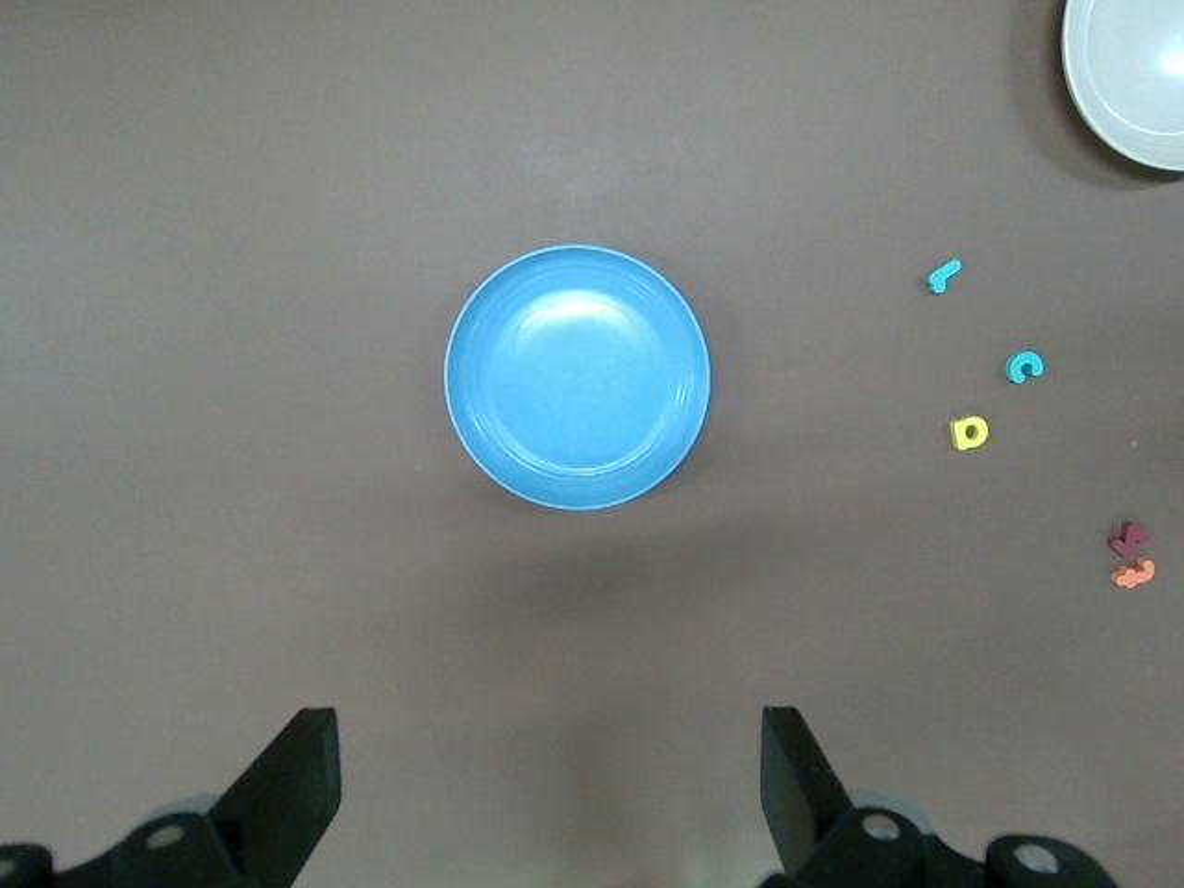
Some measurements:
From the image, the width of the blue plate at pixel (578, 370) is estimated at 19.6 cm.
